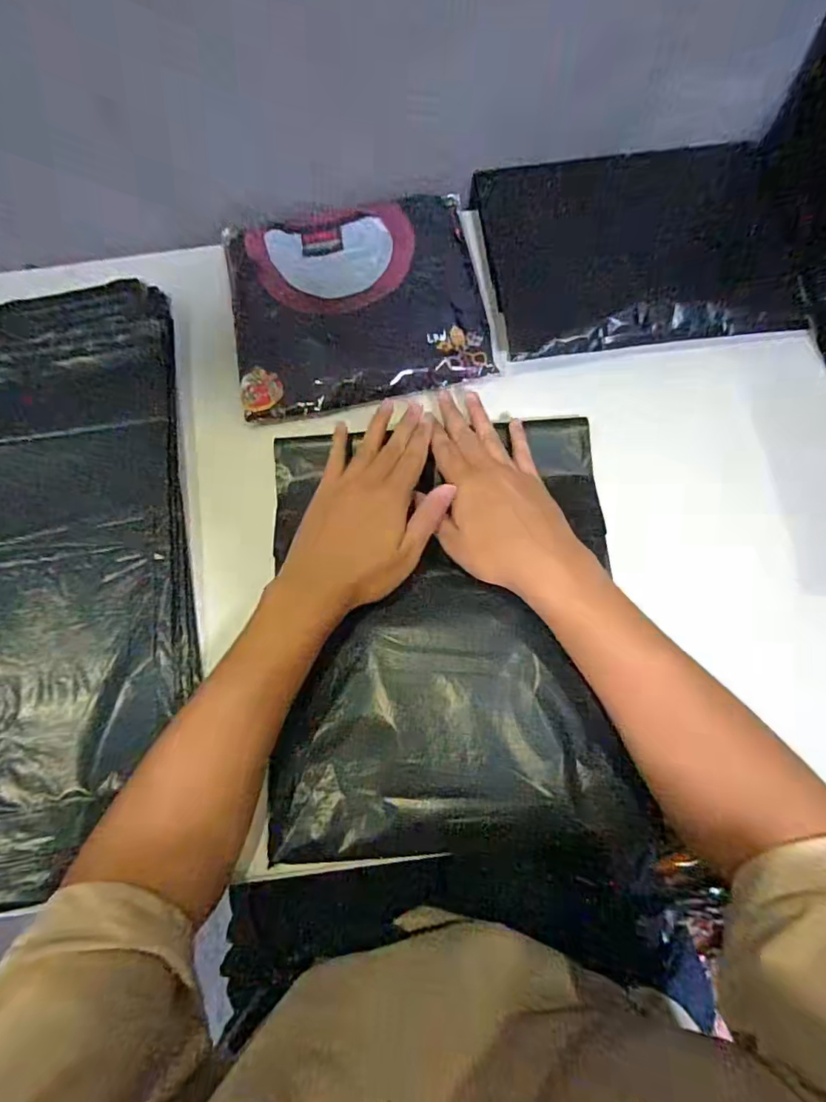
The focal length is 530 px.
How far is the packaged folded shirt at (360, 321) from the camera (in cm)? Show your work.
Edge pixels: (233, 330), (479, 283)
Real span ≈ 24.4 cm
Span in the image = √((479 − 233)² + (330 − 283)²) = 250 px
Distance from the camera = focal length × real span ÷ span in the image = 530 × 24.4 ÷ 250 = 51.7 cm
